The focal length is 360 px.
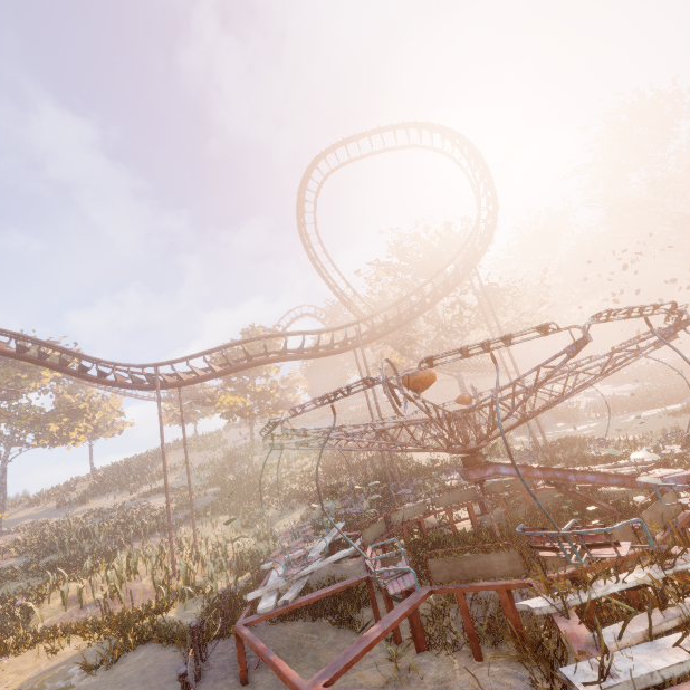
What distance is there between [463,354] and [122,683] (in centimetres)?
960

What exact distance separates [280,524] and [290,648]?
51.7 feet

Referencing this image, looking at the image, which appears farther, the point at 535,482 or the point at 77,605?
the point at 77,605

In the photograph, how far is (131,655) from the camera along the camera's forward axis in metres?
8.70

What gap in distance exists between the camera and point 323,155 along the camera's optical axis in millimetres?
24254

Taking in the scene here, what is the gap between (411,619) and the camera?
6.28 metres

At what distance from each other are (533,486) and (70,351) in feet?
67.2

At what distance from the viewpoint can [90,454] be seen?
52.7 metres

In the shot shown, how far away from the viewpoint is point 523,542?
27.9 feet

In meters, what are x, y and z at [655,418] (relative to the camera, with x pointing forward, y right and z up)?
(20.94, 18.13, -4.26)

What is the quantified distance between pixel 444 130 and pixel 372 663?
86.0 feet

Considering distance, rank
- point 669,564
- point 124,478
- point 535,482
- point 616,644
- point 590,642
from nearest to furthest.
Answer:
1. point 616,644
2. point 590,642
3. point 669,564
4. point 535,482
5. point 124,478

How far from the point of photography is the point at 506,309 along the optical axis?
99.4 feet

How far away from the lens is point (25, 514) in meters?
41.9

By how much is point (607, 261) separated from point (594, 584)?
60.5m

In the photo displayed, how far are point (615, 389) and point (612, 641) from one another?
4542 cm

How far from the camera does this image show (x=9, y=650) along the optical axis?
11.2 meters

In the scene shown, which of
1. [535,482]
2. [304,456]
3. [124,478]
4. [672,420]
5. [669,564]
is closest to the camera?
[669,564]

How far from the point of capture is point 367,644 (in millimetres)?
4767

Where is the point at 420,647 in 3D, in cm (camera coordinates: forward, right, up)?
(615, 128, -514)

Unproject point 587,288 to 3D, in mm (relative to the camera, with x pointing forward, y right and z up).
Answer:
(53097, 36097, 8395)

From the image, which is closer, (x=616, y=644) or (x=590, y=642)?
(x=616, y=644)

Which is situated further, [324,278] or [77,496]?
[77,496]
